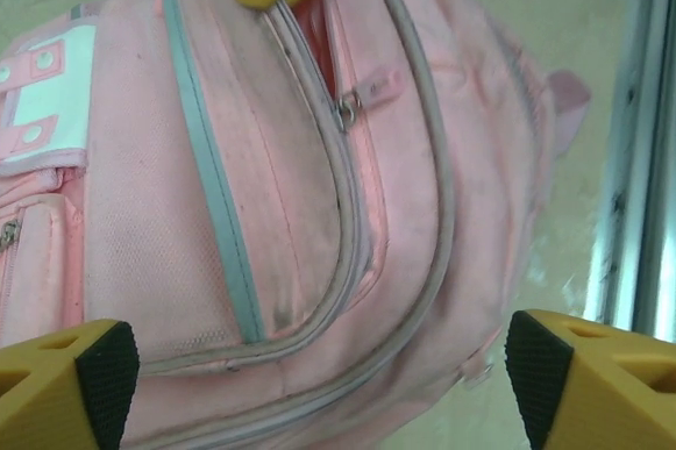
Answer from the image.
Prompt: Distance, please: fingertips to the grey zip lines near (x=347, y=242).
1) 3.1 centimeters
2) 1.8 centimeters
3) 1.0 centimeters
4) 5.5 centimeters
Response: 4

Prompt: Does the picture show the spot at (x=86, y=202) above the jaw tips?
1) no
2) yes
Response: 2

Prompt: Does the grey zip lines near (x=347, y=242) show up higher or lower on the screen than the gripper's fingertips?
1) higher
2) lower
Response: 1

